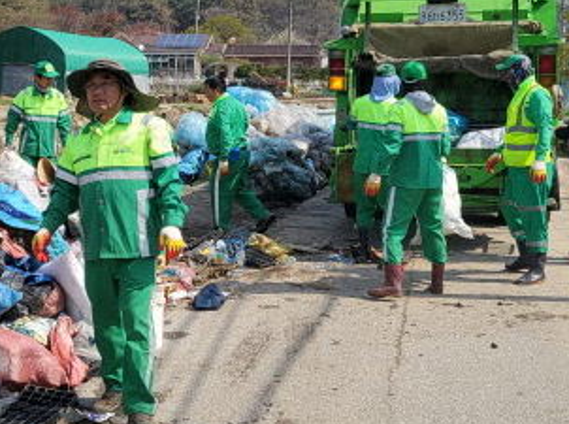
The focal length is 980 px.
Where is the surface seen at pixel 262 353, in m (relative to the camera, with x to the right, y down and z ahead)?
(-0.14, 0.85, 5.96)

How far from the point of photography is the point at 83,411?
4.81 metres

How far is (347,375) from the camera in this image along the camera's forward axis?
18.1 feet

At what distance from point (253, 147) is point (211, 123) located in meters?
3.09

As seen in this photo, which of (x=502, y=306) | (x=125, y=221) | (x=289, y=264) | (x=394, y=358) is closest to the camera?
(x=125, y=221)

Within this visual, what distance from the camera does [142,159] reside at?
181 inches

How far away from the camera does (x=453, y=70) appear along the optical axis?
958 cm

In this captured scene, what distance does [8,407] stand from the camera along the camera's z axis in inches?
190

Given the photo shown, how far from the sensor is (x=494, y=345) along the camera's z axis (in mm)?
6216

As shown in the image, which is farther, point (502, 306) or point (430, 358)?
point (502, 306)

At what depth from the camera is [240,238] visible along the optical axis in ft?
30.4

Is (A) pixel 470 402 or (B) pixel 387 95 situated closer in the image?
(A) pixel 470 402

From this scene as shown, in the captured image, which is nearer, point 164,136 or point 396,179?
point 164,136

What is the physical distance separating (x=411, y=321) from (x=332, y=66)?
3.38 m

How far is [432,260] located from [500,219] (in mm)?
3673

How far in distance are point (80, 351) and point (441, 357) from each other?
2.11 m

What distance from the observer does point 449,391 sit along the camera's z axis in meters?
5.32

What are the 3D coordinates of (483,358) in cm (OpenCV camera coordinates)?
(114, 85, 593)

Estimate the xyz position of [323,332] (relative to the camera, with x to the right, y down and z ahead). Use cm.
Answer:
(24, 77, 644)

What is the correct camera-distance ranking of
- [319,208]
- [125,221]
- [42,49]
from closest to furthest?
[125,221], [319,208], [42,49]

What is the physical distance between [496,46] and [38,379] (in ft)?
19.3

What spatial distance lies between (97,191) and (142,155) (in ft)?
0.90

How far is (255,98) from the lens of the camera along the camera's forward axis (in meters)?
18.4
